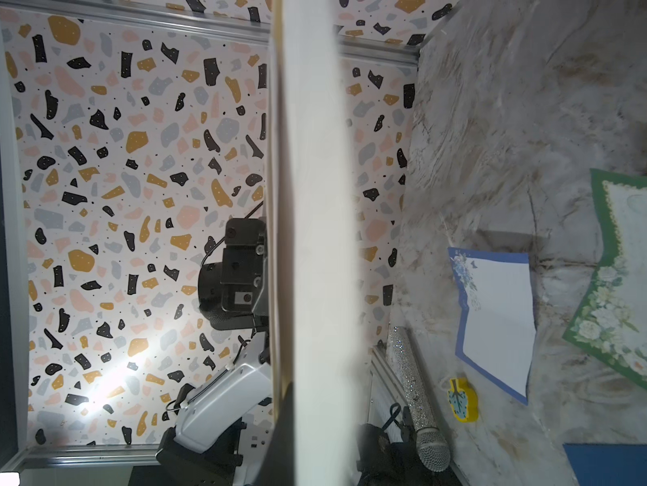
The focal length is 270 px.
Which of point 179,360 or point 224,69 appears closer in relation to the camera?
point 224,69

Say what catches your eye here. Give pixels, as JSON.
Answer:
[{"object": "white sheet", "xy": [315, 210]}]

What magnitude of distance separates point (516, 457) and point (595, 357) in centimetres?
16.0

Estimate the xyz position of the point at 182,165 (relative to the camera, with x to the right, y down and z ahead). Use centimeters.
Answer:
(-36.2, -18.4, 67.0)

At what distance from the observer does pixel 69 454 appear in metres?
0.706

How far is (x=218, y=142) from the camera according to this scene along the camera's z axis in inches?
26.50

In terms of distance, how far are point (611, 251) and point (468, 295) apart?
0.183 m

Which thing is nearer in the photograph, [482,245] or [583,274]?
[583,274]

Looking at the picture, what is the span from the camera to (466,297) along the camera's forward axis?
1.424 feet

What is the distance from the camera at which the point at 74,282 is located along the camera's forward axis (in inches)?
26.57

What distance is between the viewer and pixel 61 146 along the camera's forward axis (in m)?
0.621

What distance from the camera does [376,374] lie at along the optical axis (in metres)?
0.764

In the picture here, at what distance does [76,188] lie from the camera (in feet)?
2.109

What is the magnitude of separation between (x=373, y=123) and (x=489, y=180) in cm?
38.9

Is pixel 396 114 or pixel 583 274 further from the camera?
pixel 396 114

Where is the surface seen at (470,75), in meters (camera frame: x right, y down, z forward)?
(0.241, -0.257, 0.464)

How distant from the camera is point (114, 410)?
28.24 inches

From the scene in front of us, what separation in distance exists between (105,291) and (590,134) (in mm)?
962
